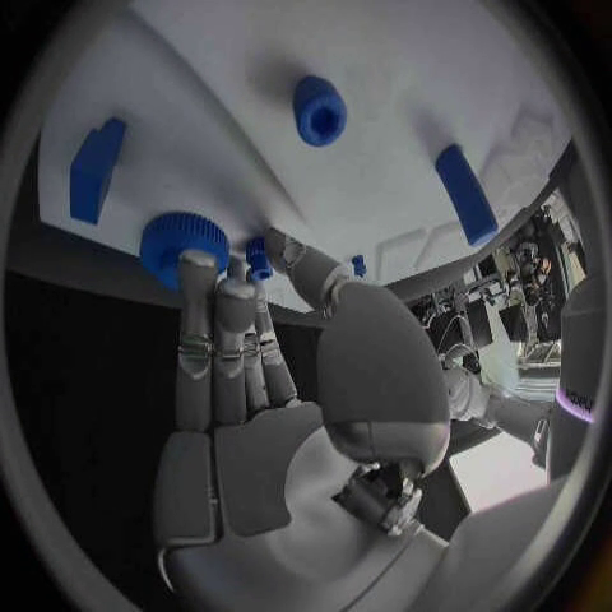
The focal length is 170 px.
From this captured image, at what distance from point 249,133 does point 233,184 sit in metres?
0.033

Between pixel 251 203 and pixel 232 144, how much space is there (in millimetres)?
33

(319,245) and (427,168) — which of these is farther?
(319,245)

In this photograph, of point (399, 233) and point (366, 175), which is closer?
point (366, 175)

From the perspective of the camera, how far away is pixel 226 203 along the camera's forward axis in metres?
0.084

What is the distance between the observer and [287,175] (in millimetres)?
66

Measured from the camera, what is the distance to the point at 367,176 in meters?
0.075

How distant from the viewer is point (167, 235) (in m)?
0.075

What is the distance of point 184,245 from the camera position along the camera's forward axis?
0.270 feet

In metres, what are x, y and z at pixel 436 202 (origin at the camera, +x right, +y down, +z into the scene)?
(0.106, -0.065, 0.101)

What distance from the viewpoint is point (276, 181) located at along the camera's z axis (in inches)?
3.14

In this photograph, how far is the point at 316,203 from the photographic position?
3.42 inches

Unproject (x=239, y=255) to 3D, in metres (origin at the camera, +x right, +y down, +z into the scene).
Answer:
(-0.049, -0.033, 0.131)

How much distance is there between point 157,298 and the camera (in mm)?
175

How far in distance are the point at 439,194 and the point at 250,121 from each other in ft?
0.415

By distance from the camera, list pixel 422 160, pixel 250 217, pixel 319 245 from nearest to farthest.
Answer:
pixel 422 160, pixel 250 217, pixel 319 245

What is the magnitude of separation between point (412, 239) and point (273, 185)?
0.142 m

